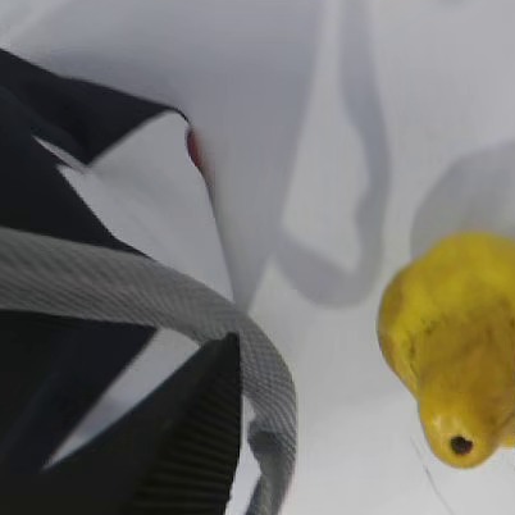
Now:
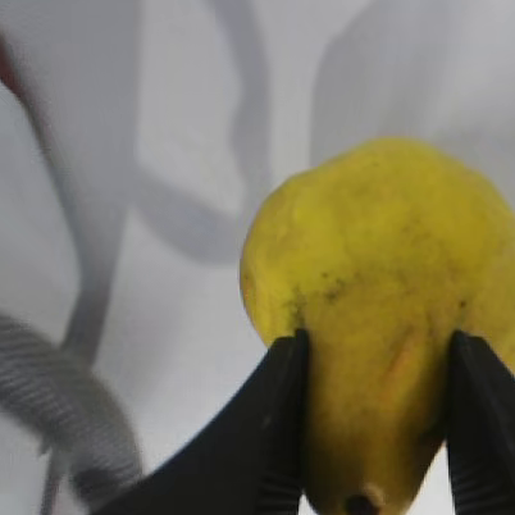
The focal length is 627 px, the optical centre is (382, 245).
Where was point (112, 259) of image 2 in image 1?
[253, 297]
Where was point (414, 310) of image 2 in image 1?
[504, 326]
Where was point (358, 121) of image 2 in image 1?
[449, 209]
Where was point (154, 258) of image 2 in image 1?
[286, 298]
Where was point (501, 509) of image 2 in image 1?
on the gripper
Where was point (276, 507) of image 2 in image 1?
on the gripper
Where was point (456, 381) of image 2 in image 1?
on the gripper
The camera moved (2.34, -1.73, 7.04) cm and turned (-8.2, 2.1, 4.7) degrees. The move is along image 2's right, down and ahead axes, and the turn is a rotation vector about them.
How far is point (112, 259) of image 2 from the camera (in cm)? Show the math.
Match in image 1: (253, 297)
Lens distortion: small
With the camera's turn undone = (253, 297) rotated by (8.2, -2.1, -4.7) degrees = (230, 219)
Shift in x = 230 - 112 = 118 px
Pixels from centre = 230 - 382 = -152 px
Depth = (focal length · move right - pixels from centre · move ahead) / shift = (627 · 2.34 - (-152) · 7.04) / 118 = (1467.18 - (-1070.08)) / 118 = 2537.26 / 118 = 21.5 cm
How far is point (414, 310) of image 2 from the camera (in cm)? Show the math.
Match in image 1: (504, 326)
Lens distortion: small
With the camera's turn undone = (504, 326) rotated by (8.2, -2.1, -4.7) degrees = (482, 227)
Shift in y = 227 - 310 = -83 px
Pixels from centre = 227 - 245 = -18 px
Depth = (focal length · move down - pixels from centre · move ahead) / shift = (627 · (-1.73) - (-18) · 7.04) / (-83) = (-1084.71 - (-126.72)) / (-83) = -957.99 / (-83) = 11.5 cm
